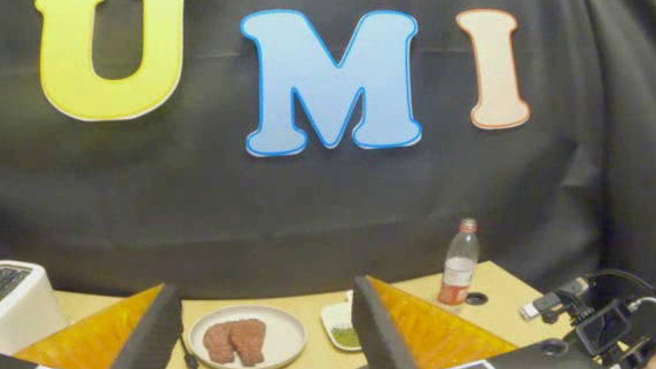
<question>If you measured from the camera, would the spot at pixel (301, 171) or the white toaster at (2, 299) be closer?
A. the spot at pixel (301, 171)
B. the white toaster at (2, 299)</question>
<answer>B</answer>
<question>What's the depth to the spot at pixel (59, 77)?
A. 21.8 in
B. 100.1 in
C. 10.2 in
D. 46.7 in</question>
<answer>A</answer>
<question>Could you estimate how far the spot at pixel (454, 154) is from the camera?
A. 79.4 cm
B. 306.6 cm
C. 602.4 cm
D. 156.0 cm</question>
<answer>A</answer>
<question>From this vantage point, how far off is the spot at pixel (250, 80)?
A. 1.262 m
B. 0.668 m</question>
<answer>B</answer>
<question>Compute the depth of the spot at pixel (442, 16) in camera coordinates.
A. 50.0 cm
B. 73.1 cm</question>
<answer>B</answer>
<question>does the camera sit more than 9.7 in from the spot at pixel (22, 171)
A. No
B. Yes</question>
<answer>B</answer>
